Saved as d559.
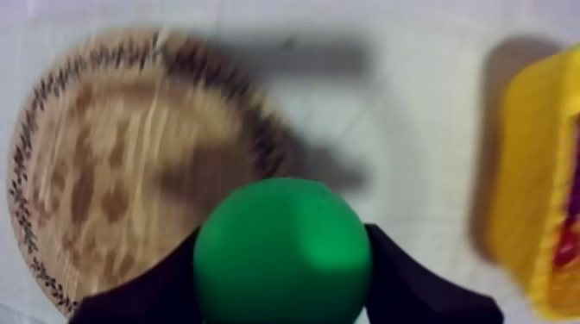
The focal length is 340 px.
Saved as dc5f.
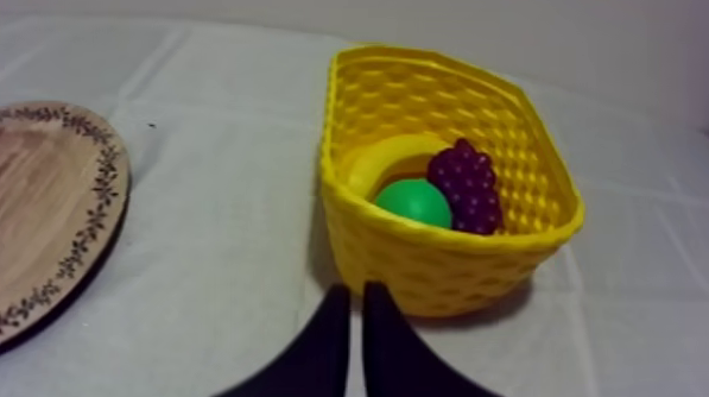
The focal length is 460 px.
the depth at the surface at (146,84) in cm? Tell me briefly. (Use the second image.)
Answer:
Around 47.2 cm.
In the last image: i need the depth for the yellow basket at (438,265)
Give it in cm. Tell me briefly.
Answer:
Somewhere near 25.5 cm.
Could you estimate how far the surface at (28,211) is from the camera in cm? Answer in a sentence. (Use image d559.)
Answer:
Its depth is about 25.0 cm.
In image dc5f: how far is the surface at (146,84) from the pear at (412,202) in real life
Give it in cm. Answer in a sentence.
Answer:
It comes to 33.7 cm.
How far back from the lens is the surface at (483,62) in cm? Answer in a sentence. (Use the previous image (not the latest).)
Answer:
Its depth is about 25.7 cm.
